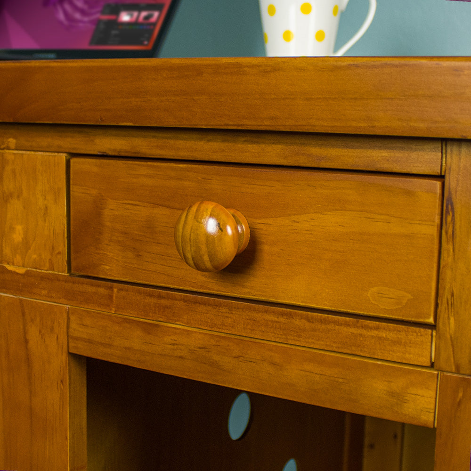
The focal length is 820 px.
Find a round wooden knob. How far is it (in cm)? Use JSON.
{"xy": [210, 236], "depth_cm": 42.6}
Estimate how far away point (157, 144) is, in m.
0.476
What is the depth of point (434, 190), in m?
0.415
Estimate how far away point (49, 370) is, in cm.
52.3
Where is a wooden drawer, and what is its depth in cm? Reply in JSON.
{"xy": [285, 225], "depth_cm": 44.7}
